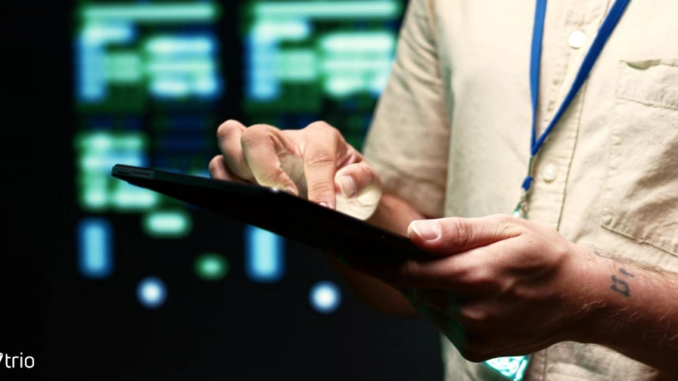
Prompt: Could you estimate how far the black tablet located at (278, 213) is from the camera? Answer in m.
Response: 0.569 m.

